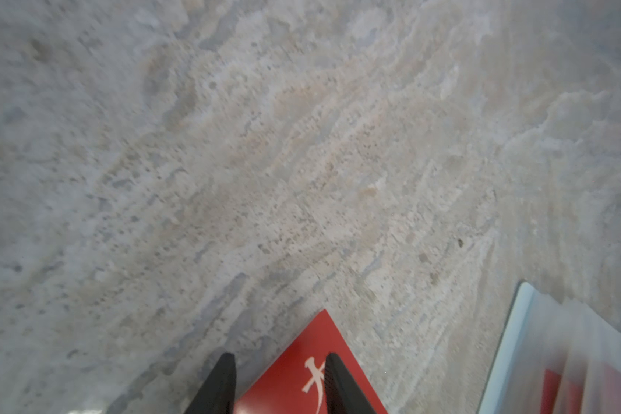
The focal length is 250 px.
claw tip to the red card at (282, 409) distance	2.4 cm.
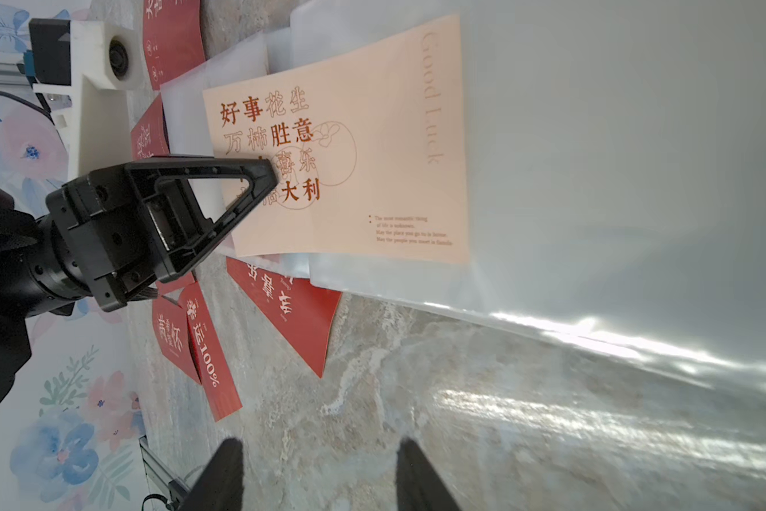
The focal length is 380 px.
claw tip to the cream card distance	14.0 cm.
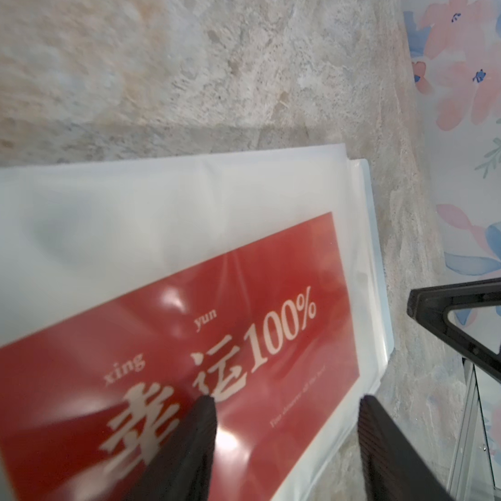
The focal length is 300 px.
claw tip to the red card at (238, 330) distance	2.9 cm.
